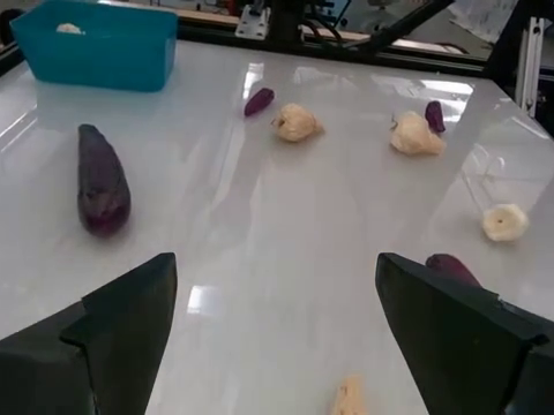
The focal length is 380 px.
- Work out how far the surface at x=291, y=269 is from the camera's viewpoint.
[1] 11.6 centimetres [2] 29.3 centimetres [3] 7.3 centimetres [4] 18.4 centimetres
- 2
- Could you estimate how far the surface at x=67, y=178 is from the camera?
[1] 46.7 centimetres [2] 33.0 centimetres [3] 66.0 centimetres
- 2
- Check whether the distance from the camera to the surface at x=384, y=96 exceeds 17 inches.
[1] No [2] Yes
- 2
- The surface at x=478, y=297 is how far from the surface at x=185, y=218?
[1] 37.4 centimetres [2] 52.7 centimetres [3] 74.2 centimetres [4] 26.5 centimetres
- 4
